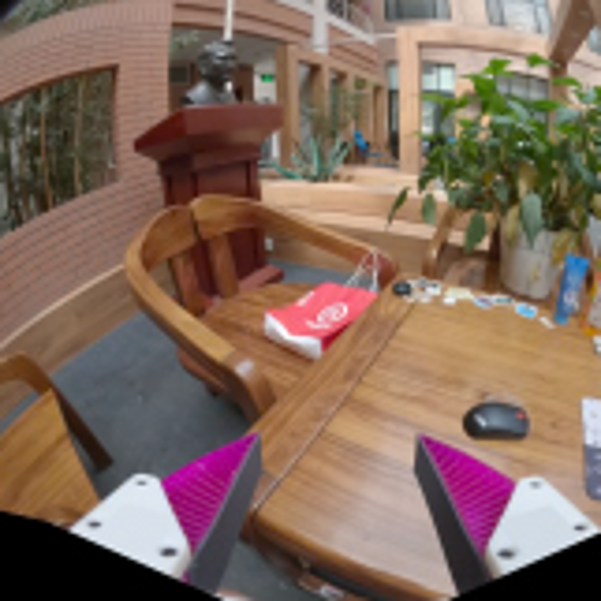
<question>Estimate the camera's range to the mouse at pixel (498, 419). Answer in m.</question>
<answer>0.356</answer>
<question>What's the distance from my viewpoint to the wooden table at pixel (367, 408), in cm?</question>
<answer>43.7</answer>
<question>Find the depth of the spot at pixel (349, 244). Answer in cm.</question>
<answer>101.4</answer>
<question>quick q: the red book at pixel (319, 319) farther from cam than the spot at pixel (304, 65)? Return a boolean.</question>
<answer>false</answer>
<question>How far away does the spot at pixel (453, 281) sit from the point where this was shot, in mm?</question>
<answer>1135</answer>
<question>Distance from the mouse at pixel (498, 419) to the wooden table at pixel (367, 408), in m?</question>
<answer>0.187</answer>
